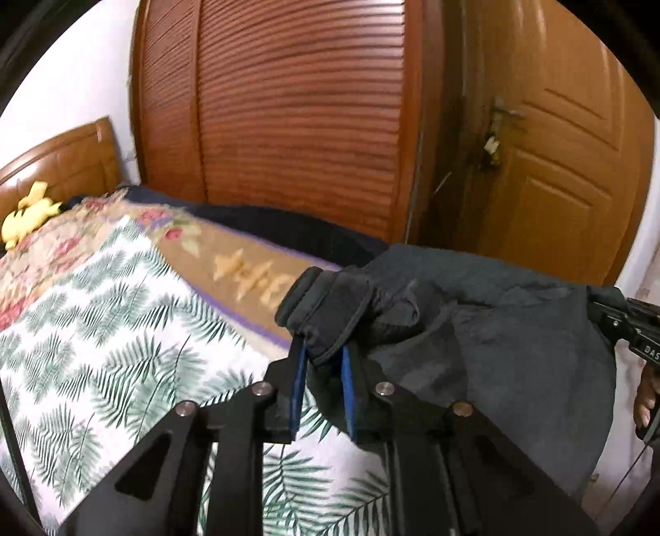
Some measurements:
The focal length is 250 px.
1. Compute the depth of the reddish-brown louvred wardrobe door at (297, 116) in camera coordinates. Report lengths in inches. Round it. Say it as you would aloud.
Nineteen inches.
2. Compute the depth of the spot at (282, 264) in camera coordinates. Report lengths in inches. Round it. Say it as you would aloud.
Sixteen inches.
3. Compute the depth of the spot at (186, 291) in camera coordinates. Report lengths in inches. Round it. Say it as you would aloud.
Fifteen inches.
4. Compute the depth of the spot at (143, 333) in camera coordinates. Report lengths in inches. Round it. Say it as you would aloud.
Twelve inches.
5. Compute the depth of the spot at (461, 426) in camera coordinates. Report lengths in inches. Round it. Say it as you would aloud.
Two inches.
6. Compute the depth of the spot at (331, 265) in camera coordinates. Report lengths in inches. Round it. Say it as you would aloud.
Sixteen inches.
